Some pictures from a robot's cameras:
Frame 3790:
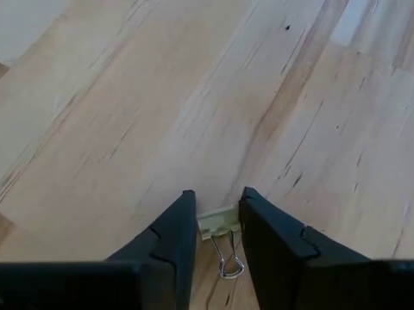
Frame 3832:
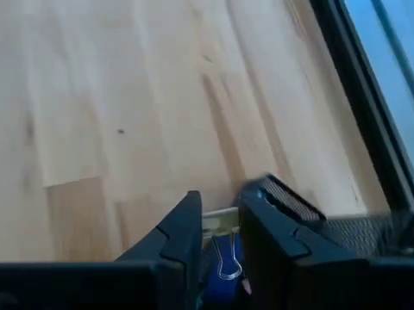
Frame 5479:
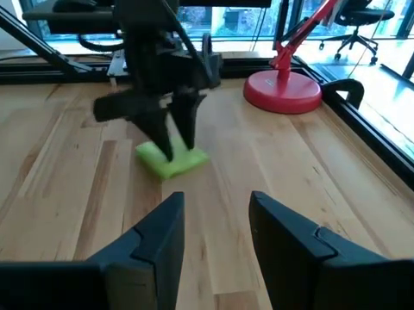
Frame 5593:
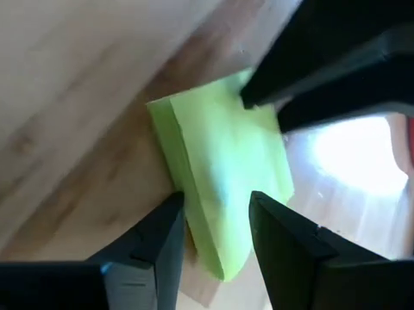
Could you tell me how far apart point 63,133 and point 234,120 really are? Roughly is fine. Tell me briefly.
The distance is about 7 cm.
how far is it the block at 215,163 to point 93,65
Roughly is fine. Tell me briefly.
Roughly 6 cm in a straight line.
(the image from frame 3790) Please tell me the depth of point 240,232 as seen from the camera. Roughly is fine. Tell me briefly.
I'd say 9 cm.
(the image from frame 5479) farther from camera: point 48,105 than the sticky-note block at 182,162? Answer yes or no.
yes
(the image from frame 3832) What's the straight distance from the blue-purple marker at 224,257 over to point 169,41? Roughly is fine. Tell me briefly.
About 19 cm.
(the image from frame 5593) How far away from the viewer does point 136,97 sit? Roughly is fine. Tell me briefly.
Roughly 10 cm from the viewpoint.
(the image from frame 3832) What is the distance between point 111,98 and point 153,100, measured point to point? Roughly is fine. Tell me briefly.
It comes to 3 cm.
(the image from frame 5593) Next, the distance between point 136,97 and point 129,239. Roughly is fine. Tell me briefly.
Straight line: 6 cm.
